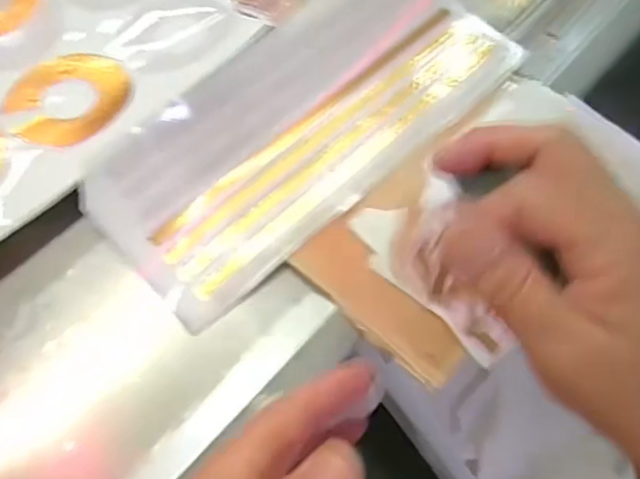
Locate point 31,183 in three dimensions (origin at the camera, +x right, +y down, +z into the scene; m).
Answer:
(-0.179, -0.035, 0.318)

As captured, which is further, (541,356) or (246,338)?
(246,338)

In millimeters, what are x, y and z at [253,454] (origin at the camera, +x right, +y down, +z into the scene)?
(-25, 81, 199)

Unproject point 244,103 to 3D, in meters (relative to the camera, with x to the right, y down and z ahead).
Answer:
(-0.054, -0.097, 0.377)

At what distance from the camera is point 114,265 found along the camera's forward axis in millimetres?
335

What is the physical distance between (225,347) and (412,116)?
20.8 cm

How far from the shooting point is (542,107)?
15.54 inches

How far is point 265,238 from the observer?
0.35 meters

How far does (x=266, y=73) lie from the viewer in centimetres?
38.3

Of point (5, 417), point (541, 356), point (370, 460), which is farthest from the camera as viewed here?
point (370, 460)

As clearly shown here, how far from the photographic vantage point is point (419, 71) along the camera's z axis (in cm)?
40.0

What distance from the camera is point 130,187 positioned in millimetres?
345

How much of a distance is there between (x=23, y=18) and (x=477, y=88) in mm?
355

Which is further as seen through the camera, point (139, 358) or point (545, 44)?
point (545, 44)

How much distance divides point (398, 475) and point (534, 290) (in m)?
0.77

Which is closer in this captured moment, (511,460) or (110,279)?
(110,279)

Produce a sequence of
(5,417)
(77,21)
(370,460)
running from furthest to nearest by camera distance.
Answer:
(370,460) → (77,21) → (5,417)

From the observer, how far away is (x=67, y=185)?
0.33 meters

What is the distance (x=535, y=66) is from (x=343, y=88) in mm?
151

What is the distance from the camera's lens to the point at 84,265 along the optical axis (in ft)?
1.09

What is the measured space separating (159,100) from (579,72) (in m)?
0.31

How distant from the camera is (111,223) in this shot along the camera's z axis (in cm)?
33.7

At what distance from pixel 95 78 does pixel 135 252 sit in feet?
0.47
